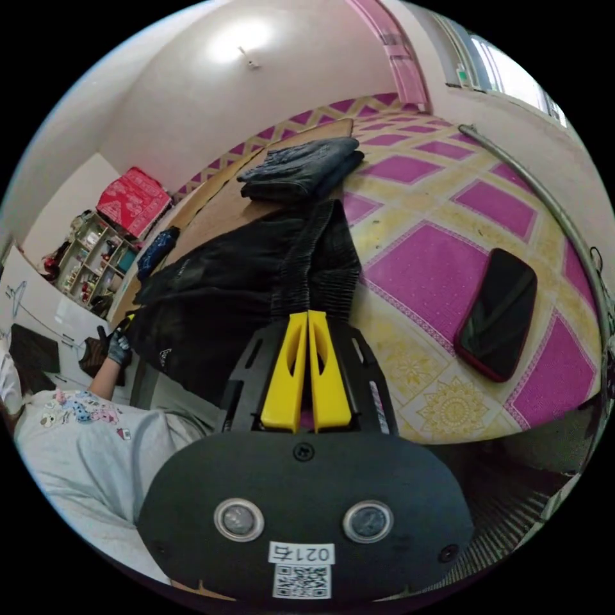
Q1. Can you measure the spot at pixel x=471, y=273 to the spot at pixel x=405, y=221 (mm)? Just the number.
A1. 165

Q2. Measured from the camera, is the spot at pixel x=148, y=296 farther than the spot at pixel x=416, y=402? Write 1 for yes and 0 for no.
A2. 1

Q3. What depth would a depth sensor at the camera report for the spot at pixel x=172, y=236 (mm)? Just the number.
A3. 880

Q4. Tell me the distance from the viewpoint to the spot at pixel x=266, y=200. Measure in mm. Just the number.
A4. 571

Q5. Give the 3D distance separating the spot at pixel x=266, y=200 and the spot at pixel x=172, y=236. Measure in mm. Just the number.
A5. 772

